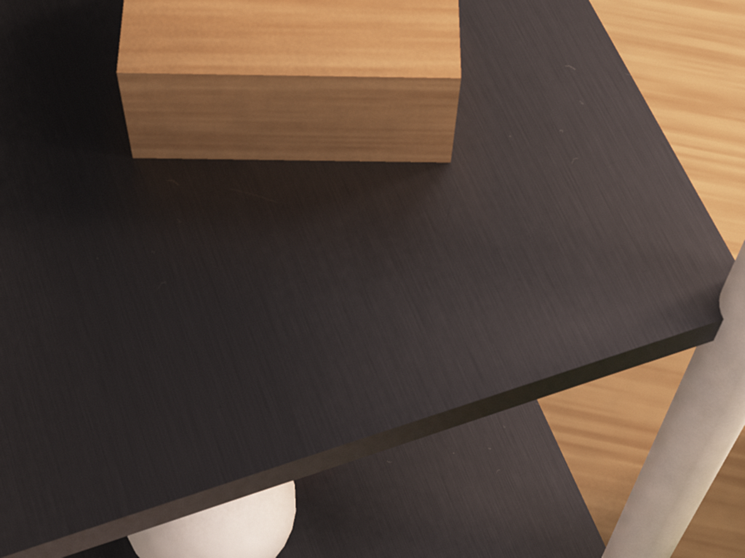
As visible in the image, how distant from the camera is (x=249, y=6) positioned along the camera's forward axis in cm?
36.2

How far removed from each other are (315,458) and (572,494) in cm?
22.5

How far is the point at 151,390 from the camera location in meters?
0.350

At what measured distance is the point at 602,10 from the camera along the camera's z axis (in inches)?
26.60

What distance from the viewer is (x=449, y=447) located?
22.02 inches

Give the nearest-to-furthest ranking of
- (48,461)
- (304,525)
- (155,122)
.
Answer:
(48,461), (155,122), (304,525)

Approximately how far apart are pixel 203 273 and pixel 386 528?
0.668 ft

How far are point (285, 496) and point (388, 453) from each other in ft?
0.209

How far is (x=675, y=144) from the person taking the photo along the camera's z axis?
2.104 feet

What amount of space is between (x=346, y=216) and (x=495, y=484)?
20.5 centimetres

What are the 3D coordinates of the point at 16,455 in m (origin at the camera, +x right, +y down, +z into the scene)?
(-0.078, 0.039, 0.341)

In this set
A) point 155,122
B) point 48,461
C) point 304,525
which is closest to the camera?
point 48,461

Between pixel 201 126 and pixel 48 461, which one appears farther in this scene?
pixel 201 126

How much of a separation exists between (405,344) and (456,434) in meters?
0.210

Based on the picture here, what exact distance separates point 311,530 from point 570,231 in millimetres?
207

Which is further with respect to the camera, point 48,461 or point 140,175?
point 140,175

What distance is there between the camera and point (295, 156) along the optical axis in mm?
381

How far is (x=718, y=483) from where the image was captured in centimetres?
56.7

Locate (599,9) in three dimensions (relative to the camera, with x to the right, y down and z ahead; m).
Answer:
(0.098, -0.117, 0.676)

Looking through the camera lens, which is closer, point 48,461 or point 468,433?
point 48,461

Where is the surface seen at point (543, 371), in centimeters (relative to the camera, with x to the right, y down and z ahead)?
(3.9, 2.1, 35.5)

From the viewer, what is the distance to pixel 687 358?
23.30 inches

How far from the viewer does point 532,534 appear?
544mm
